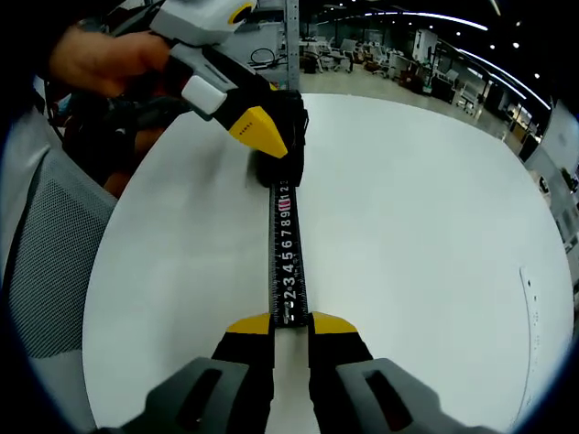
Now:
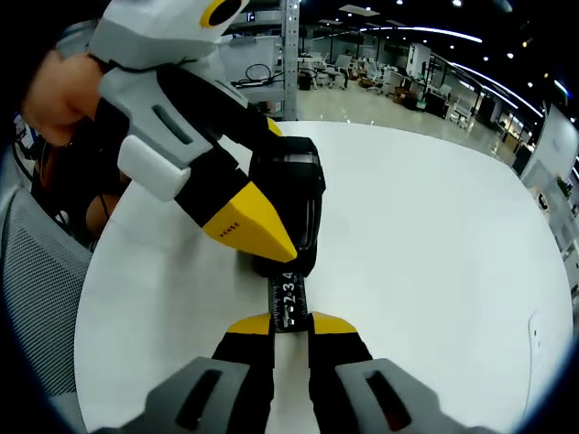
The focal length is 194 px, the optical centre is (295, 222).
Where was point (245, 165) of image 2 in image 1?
hidden
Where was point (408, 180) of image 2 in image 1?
[390, 135]
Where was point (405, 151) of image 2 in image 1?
[391, 116]
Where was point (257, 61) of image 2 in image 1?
[262, 46]
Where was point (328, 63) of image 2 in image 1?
[333, 47]
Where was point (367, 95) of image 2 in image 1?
[373, 79]
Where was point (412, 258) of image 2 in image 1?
[388, 185]
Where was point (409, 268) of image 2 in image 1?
[385, 191]
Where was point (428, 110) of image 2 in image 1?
[434, 94]
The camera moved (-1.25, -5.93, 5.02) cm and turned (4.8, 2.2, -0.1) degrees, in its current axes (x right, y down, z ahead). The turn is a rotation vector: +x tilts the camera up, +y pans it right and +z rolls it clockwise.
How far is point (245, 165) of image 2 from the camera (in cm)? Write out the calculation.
Match in image 1: hidden, so can't triangulate
Depth ≈ 24.2 cm
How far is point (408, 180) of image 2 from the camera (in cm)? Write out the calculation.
Match in image 1: (390, 135)
Lens distortion: too large to triangulate
Depth ≈ 23.2 cm
